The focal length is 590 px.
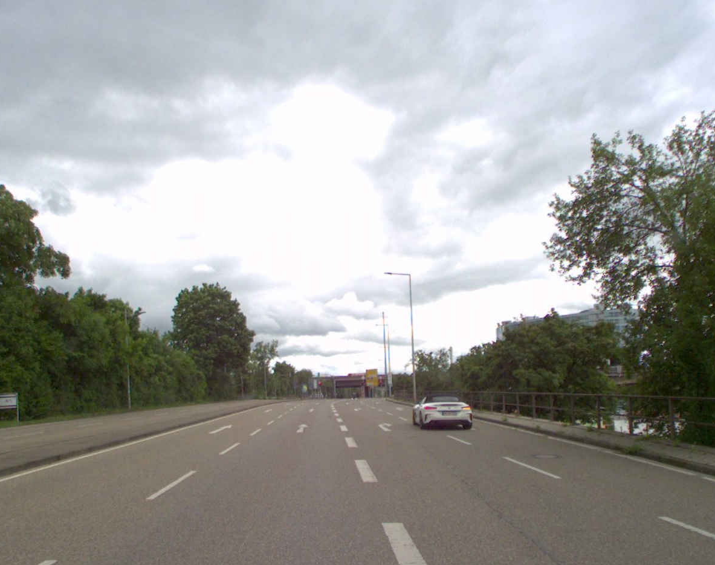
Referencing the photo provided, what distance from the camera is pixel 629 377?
17925 millimetres

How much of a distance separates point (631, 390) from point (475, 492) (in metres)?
10.9

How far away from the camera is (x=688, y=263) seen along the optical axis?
12504 mm

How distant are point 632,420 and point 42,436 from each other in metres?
19.3

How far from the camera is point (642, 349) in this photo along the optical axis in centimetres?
1441

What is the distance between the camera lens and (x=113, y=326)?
43980 mm

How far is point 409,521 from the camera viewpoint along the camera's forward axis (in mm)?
6470

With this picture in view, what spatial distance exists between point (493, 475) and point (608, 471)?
2.12 meters

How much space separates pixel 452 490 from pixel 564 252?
10449 millimetres

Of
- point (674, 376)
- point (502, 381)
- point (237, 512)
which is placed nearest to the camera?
point (237, 512)

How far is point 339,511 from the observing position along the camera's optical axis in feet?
22.6

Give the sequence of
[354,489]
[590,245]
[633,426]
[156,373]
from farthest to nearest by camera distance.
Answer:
[156,373] → [590,245] → [633,426] → [354,489]

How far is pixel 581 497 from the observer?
789 centimetres

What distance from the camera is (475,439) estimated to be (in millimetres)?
16945

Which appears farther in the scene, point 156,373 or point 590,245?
point 156,373

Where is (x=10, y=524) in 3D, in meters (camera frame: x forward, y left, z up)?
(6.31, 4.08, -2.78)

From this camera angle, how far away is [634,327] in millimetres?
17432

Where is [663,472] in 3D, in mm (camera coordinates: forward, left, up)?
(9961, -5247, -3238)

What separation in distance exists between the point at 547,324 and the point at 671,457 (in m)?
21.7

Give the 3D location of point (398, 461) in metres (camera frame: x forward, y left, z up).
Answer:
(12.01, -0.87, -3.73)

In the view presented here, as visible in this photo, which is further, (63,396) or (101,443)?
(63,396)

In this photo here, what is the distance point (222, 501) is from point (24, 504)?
279 cm

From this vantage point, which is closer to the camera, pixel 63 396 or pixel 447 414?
pixel 447 414
